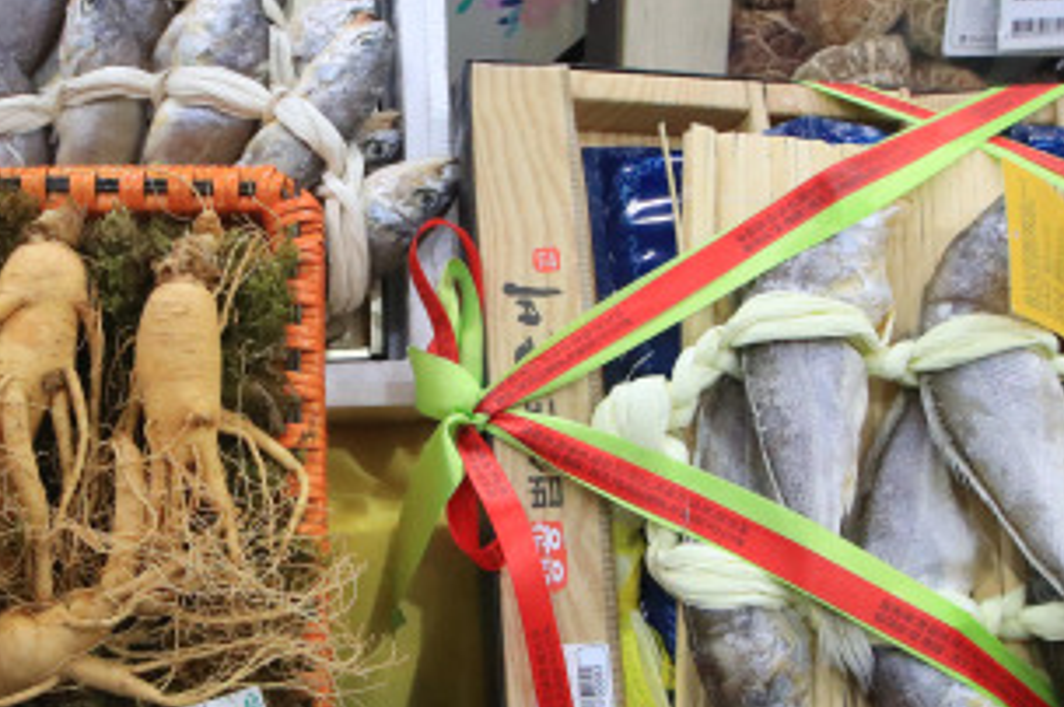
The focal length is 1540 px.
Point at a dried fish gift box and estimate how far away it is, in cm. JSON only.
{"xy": [957, 435], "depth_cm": 62.5}
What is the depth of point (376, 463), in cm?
80.6
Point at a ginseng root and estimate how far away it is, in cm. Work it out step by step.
Pixel: (36, 379)
Edge pixels: (33, 596), (43, 215)
Span in pixels = √((43 - 33)² + (596 - 215)²) = 381 px
Actual span ≈ 14.6 cm
Distance = focal length · actual span / span in pixels = 1540 · 14.6 / 381 = 59.0 cm
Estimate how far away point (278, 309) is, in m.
0.62
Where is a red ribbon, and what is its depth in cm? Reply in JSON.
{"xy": [792, 568], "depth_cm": 59.7}
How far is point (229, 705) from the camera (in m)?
0.59
